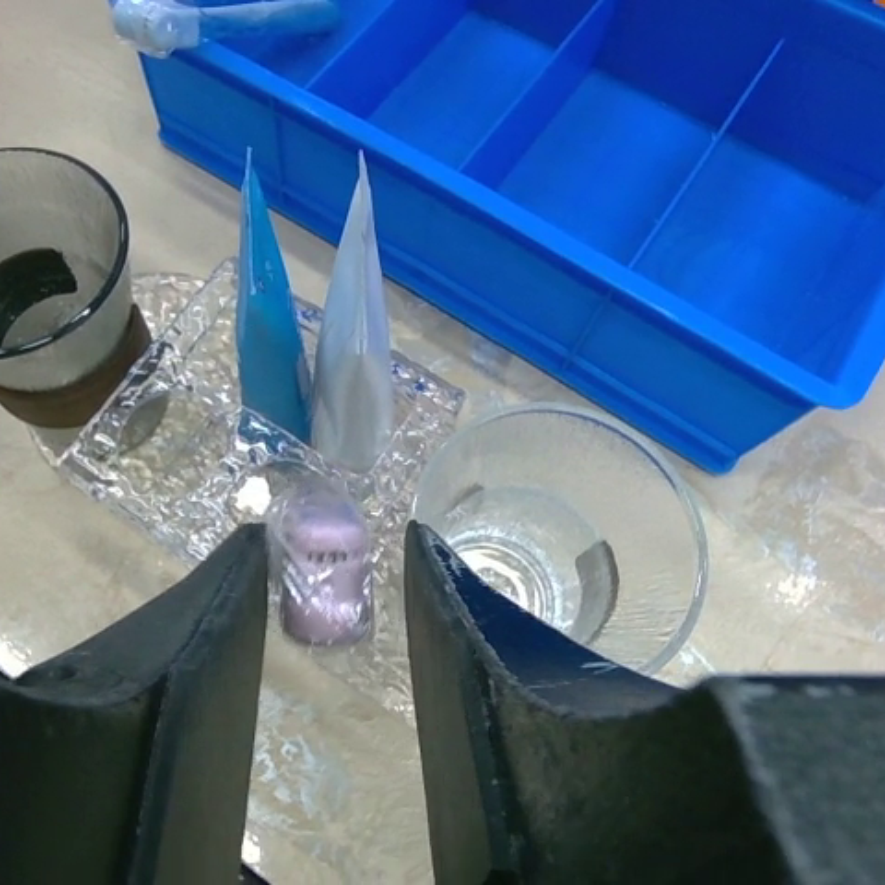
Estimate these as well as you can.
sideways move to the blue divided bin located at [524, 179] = Right: 3.8 in
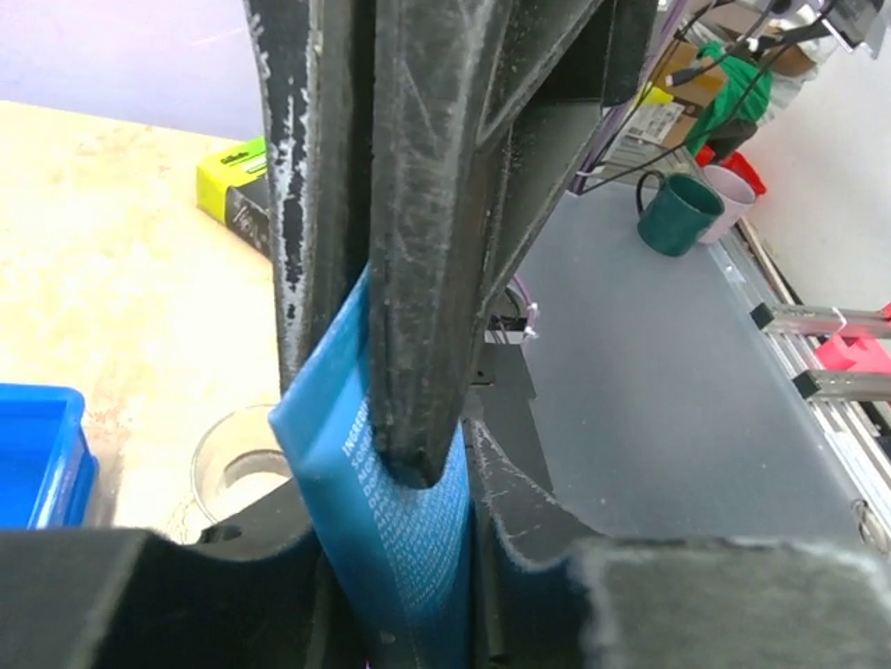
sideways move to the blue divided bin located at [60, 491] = Left: 8.1 in
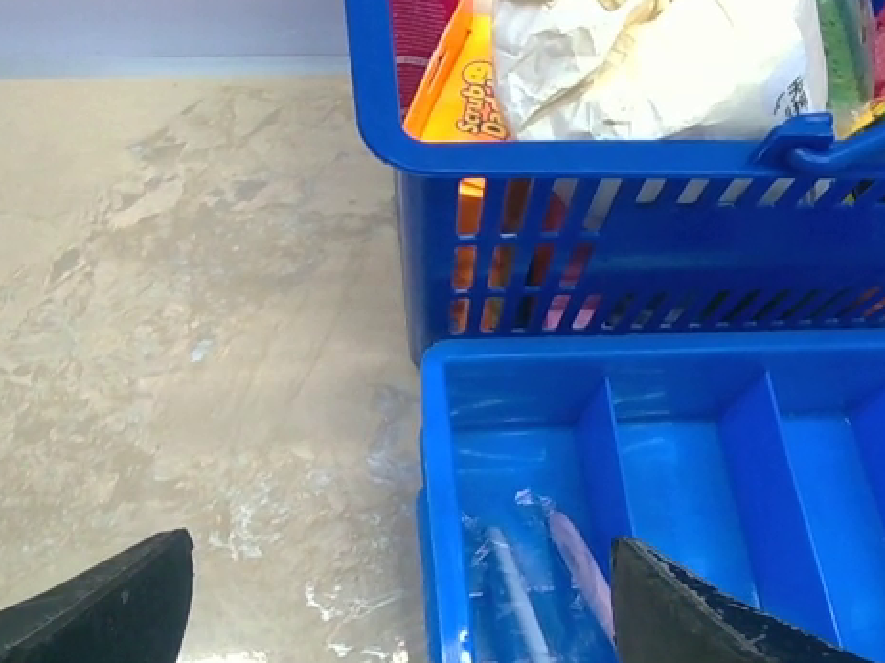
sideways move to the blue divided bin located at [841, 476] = Right: 9.2 in
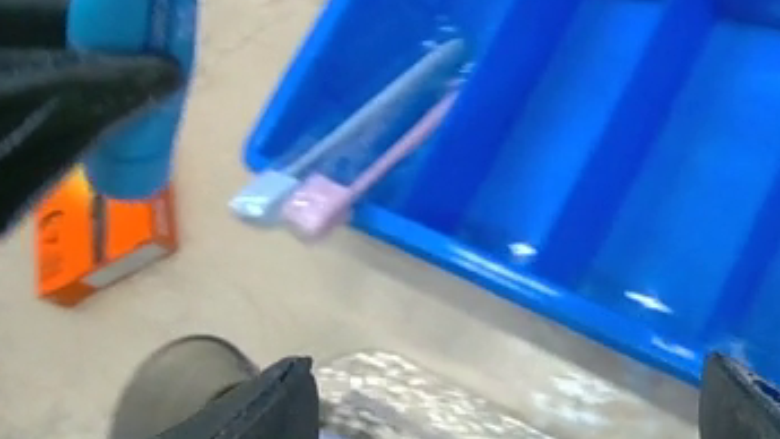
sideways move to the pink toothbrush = Left: 3.4 in
